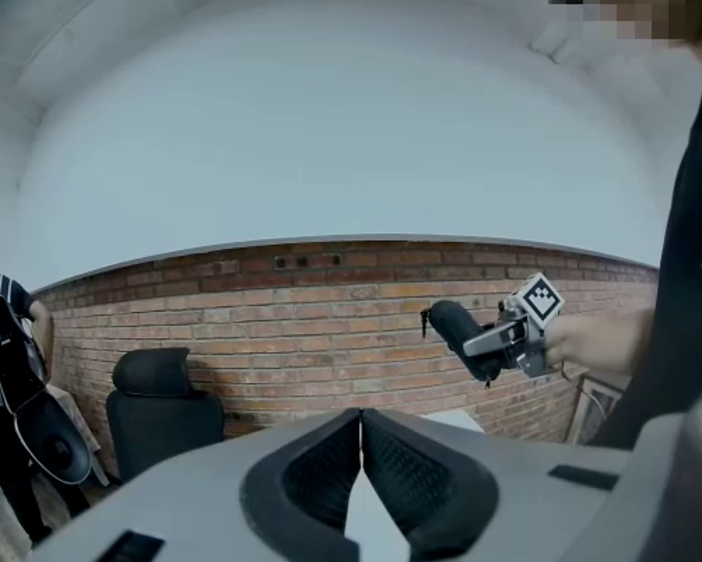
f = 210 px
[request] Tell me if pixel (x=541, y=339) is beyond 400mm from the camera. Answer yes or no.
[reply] no
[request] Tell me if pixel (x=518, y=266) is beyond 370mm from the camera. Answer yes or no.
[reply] yes
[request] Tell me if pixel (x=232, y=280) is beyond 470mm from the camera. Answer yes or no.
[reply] yes
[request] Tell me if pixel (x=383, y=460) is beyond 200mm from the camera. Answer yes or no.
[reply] no
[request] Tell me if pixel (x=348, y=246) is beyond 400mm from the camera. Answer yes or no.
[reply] yes
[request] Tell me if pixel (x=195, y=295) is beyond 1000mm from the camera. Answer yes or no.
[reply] no
